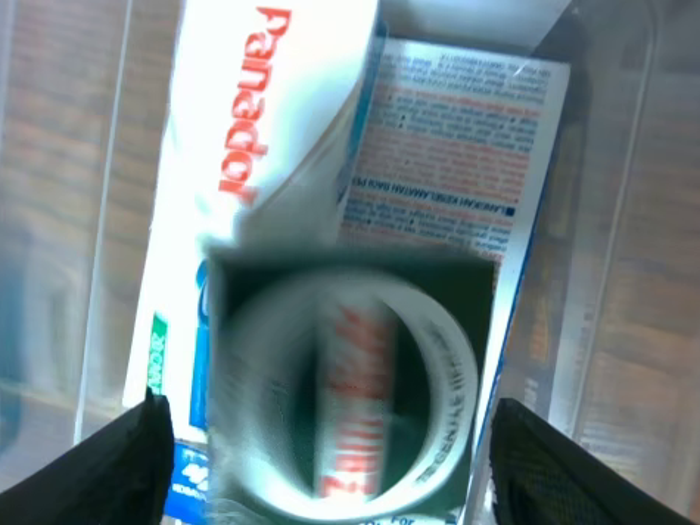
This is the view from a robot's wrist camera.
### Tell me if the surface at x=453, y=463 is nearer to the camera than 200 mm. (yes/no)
yes

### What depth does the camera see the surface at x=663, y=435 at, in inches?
about 6.8 in

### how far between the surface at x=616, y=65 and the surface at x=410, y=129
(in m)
about 0.088 m

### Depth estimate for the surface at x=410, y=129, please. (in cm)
about 12.9 cm

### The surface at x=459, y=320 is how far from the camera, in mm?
about 121 mm

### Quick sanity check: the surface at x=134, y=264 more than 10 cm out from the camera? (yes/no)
yes

